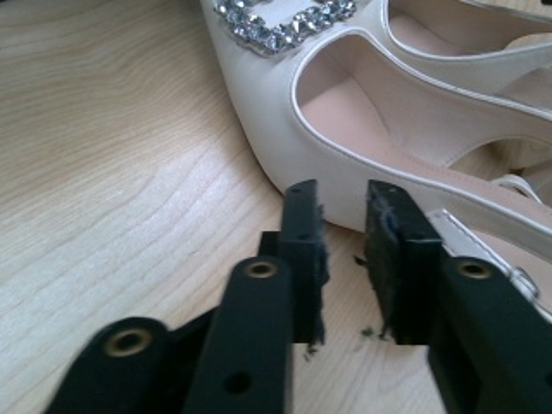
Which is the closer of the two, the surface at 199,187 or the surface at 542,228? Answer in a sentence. Comparing the surface at 199,187 with the surface at 542,228, the nearer to the camera is the surface at 542,228.
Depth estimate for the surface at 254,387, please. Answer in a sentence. From the viewpoint of this photo, the surface at 254,387 is 4.8 cm away.
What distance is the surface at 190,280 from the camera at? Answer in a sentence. In camera coordinates, the surface at 190,280 has a depth of 14.7 cm.
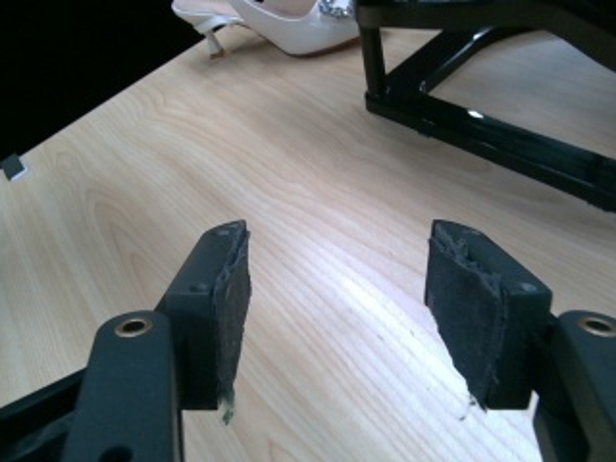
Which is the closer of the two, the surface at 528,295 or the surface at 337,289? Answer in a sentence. Comparing the surface at 528,295 with the surface at 337,289, the nearer to the camera is the surface at 528,295.
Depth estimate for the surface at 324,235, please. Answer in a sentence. From the viewpoint of this photo, the surface at 324,235 is 29.1 cm away.
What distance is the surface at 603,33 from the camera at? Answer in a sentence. In camera coordinates, the surface at 603,33 has a depth of 18.7 cm.
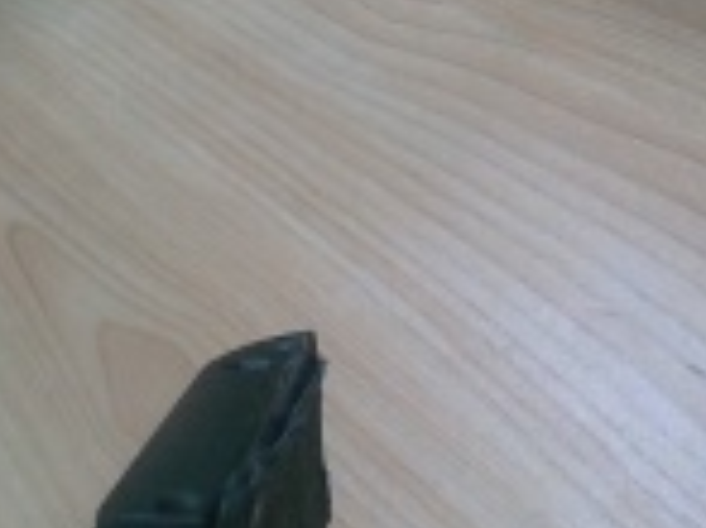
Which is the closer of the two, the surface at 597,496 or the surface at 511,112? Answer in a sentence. Comparing the surface at 597,496 with the surface at 511,112, the nearer to the camera is the surface at 597,496.
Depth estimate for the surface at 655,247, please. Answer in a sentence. From the viewpoint of this photo, the surface at 655,247 is 22.4 cm away.
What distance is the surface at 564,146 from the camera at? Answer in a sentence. In camera coordinates, the surface at 564,146 has a depth of 25.2 cm.
